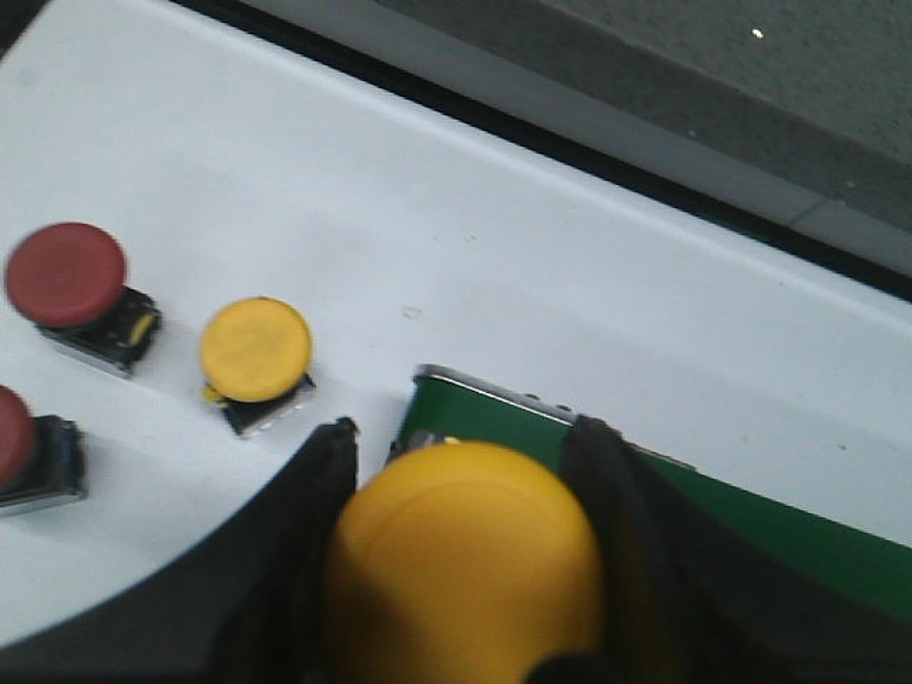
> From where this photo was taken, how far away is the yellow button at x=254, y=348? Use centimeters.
24.4 centimeters
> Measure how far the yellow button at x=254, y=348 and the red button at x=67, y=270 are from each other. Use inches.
2.7 inches
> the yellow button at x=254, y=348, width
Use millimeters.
37 millimeters
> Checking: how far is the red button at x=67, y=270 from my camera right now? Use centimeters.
24.0 centimeters
